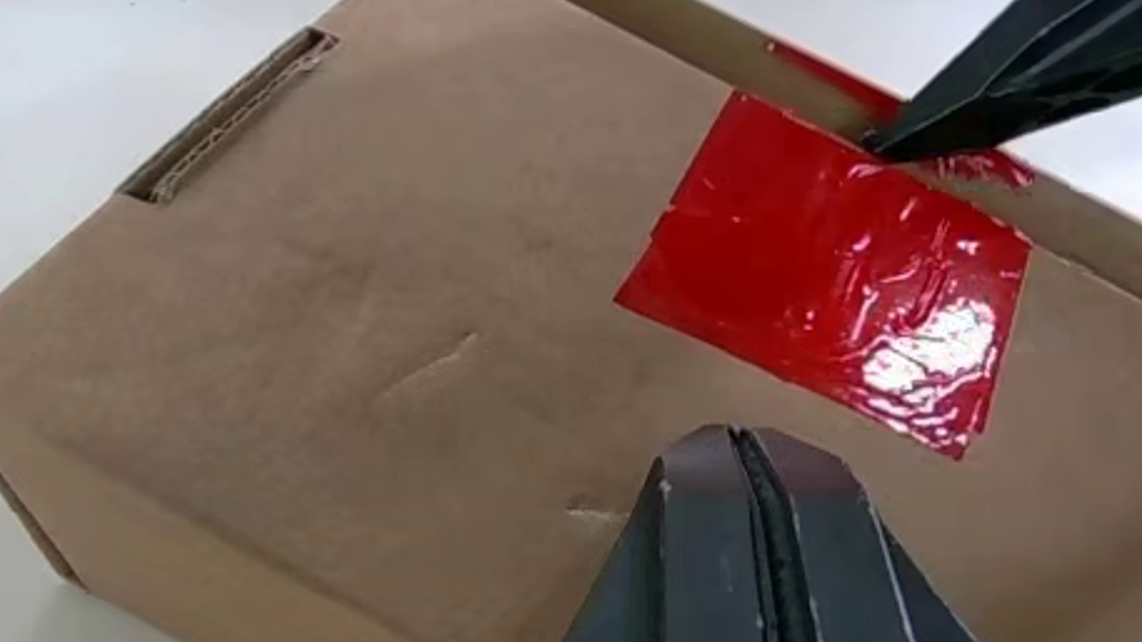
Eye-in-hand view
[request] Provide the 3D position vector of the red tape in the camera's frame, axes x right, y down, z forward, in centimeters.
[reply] [1.7, -1.8, 12.7]
